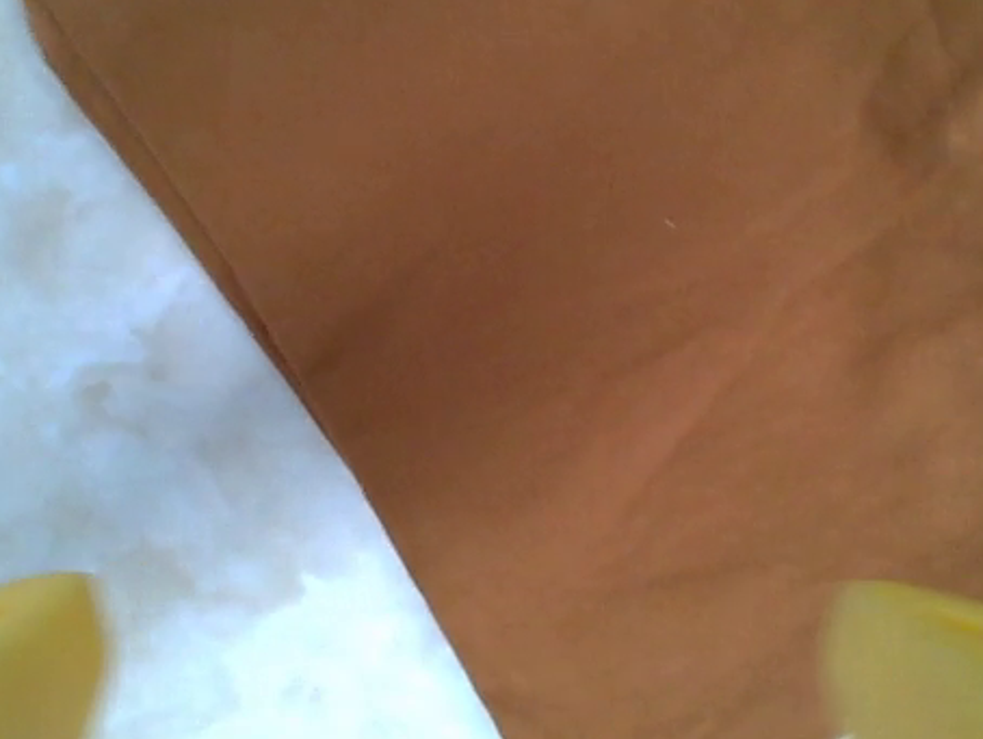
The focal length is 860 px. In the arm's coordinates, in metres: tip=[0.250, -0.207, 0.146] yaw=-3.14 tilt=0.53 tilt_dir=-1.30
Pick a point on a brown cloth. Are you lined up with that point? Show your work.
Brown cloth: at (672, 154)
Going straight down, the gripper lands at: (545, 469)
Offset right in the image ≈ 0.033 m
Offset up in the image ≈ 0.081 m
Image right, in the arm's axes = (cos(yaw), sin(yaw)) = (cos(-3.14), sin(-3.14)) = (-1.000, -0.002)
Image up, in the arm's axes = (-sin(yaw), cos(yaw)) = (0.002, -1.000)
Move = offset right · image right + offset up · image up = 0.033 · (-1.000, -0.002) + 0.081 · (0.002, -1.000) = (-0.033, -0.081) m
Target = tip + move = (0.250, -0.207) + (-0.033, -0.081) = (0.217, -0.288) m
Length of the move = √((-0.033)² + (-0.081)²) = 0.087 m
Lined up (within 0.02 m)? 0.087 ≥ 0.02, so no
